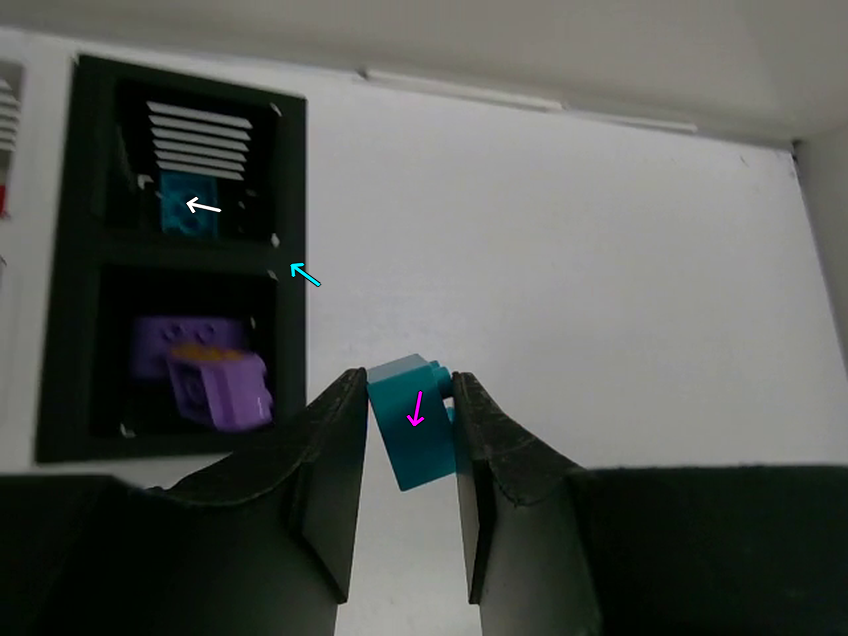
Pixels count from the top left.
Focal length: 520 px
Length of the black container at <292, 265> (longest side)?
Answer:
About 18.4 centimetres
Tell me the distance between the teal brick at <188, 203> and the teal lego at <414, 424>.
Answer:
About 25.9 centimetres
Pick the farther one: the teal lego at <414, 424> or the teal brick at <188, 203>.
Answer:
The teal brick
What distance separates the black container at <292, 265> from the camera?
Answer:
About 25.9 centimetres
